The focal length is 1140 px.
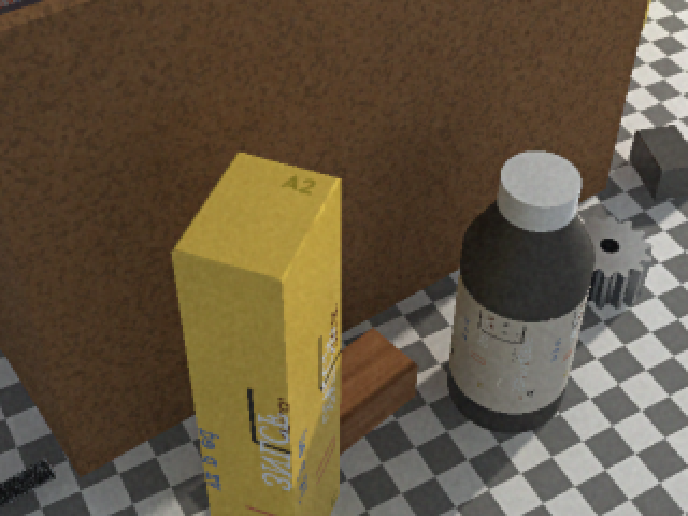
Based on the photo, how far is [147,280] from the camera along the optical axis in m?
0.426

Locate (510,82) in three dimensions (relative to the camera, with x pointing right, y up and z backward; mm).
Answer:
(72, 75, -483)

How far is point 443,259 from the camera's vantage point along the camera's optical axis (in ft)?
1.778

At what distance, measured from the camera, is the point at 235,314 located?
33.2 centimetres

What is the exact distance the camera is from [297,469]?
1.282ft

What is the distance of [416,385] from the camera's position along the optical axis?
50.1 cm

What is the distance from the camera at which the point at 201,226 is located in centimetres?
32.7

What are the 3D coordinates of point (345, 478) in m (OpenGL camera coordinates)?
(0.001, -0.091, -0.479)

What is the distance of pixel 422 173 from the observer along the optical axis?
19.16 inches

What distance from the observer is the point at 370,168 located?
1.520ft

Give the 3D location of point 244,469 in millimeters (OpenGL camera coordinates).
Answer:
(-33, -72, -394)

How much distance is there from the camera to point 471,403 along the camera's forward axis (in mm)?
488
